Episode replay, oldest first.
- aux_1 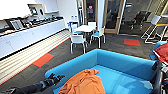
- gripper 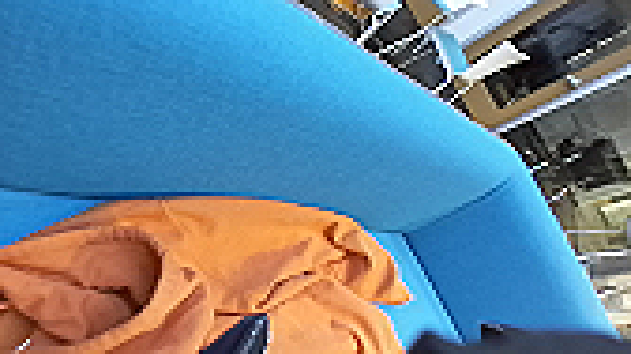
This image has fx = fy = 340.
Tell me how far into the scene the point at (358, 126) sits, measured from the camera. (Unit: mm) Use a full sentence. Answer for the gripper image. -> The z-distance from the camera to the point at (358, 126) is 468 millimeters.
